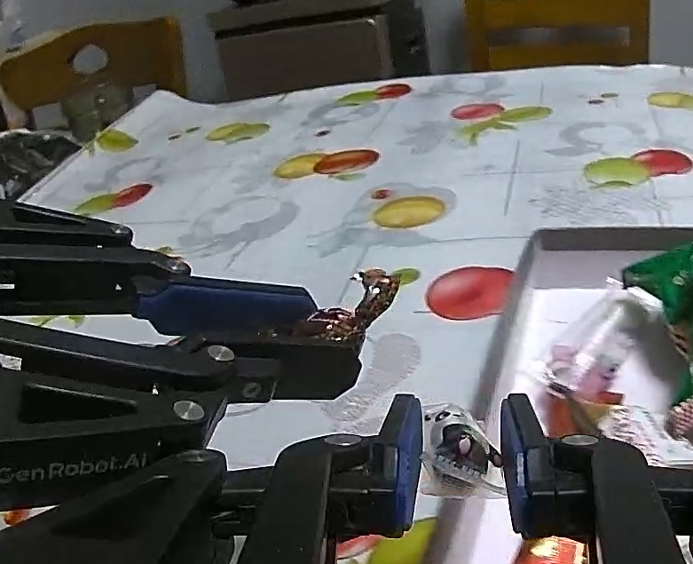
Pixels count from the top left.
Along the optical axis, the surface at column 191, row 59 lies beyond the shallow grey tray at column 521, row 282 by 1456 mm.
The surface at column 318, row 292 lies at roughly 415 mm from the camera.
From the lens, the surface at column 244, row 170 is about 636 mm away.
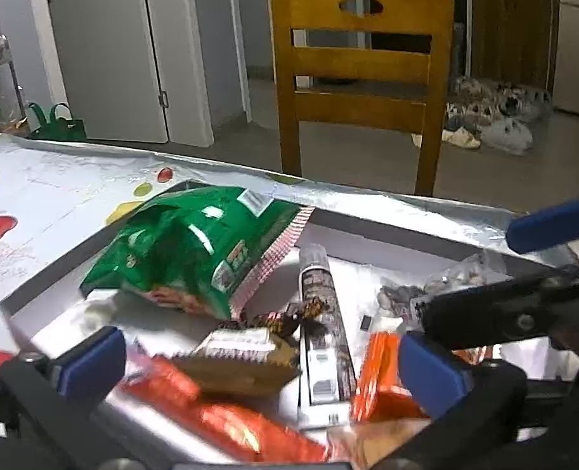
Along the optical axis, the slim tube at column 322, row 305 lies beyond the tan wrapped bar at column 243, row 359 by 55 mm.
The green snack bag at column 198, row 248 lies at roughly 250 mm from the camera.
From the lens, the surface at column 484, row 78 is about 3051 mm away.
